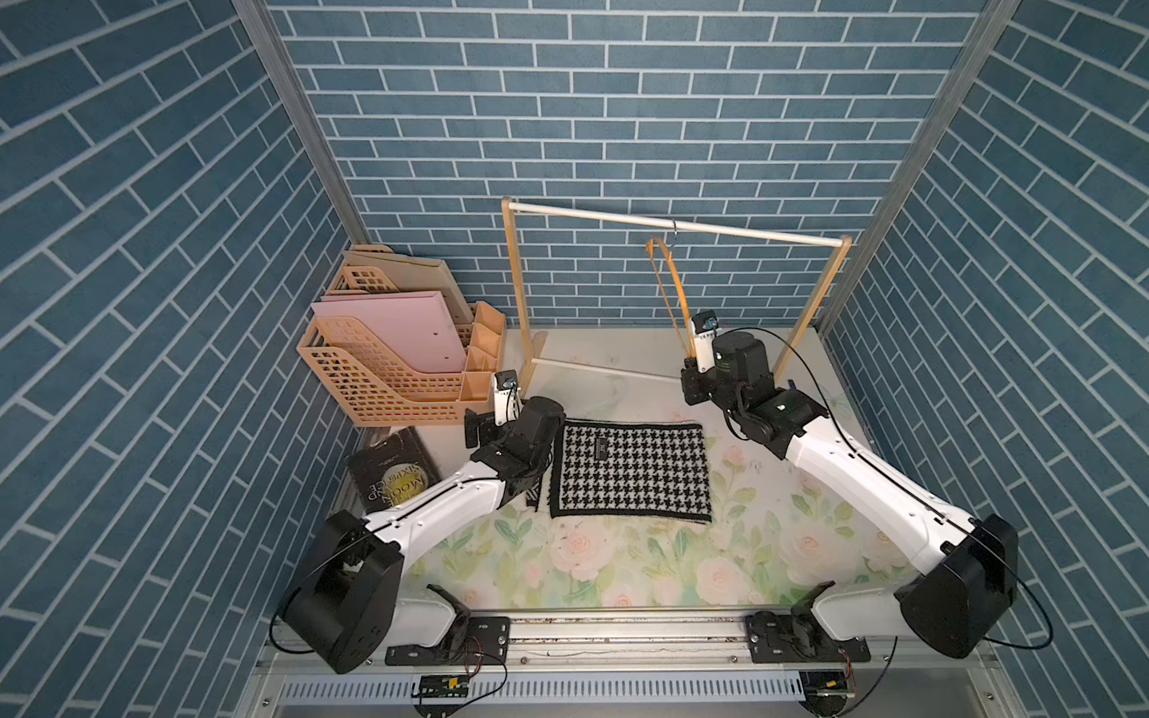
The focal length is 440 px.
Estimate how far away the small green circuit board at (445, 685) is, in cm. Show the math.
Endpoints: (421, 685), (469, 685)
Real span ≈ 8.2 cm
Apparent span = 469 − 421 = 48 px
Distance = focal length × real span ÷ apparent span = 440 × 8.2 ÷ 48 = 75.2 cm
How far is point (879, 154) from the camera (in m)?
0.906
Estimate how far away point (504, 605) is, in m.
0.795
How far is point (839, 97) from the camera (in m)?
0.822
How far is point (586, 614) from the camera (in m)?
0.795
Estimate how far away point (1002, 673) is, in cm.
73.2
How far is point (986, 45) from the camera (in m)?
0.741
